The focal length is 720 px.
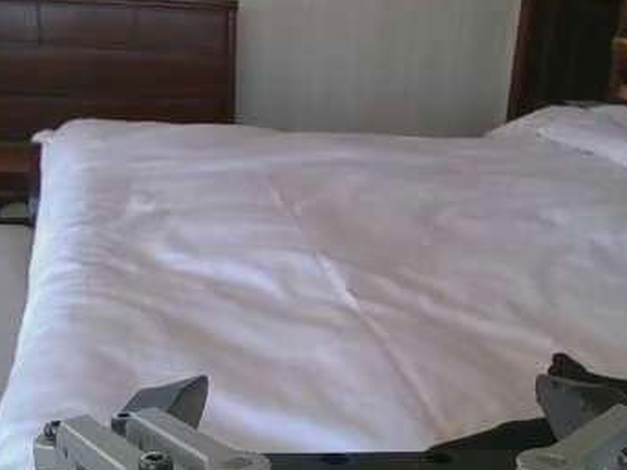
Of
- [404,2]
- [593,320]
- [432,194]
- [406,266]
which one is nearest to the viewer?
[593,320]

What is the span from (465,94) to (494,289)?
10.485 ft

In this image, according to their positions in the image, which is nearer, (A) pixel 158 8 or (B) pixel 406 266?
(B) pixel 406 266

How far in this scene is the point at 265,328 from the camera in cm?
65.9

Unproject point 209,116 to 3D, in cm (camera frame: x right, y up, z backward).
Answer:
(-43.5, 50.1, -302.8)

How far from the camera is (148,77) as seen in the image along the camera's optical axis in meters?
2.880

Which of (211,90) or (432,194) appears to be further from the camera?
(211,90)

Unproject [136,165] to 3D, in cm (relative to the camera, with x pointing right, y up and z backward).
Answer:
(-29.0, 11.5, -118.9)

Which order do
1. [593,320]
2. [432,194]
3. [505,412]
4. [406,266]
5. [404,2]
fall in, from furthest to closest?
[404,2] > [432,194] > [406,266] > [593,320] > [505,412]

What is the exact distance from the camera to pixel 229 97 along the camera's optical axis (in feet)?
9.817

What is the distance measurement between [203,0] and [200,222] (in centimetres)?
215.1

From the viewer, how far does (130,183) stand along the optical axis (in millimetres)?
1093

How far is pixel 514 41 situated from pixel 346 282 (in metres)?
3.346

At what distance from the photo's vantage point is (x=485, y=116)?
3865 mm

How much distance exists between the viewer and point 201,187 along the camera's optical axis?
106.5cm

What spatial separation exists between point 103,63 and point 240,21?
2.662 ft

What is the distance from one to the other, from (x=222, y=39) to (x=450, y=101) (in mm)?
1403

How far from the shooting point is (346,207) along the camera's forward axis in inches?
39.62

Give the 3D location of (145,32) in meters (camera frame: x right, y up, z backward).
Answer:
(-0.657, 0.798, -2.825)

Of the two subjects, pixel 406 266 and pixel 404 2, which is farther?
pixel 404 2

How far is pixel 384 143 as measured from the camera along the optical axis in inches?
58.44

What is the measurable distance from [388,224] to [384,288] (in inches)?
8.81

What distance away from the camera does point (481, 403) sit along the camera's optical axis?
53.9cm
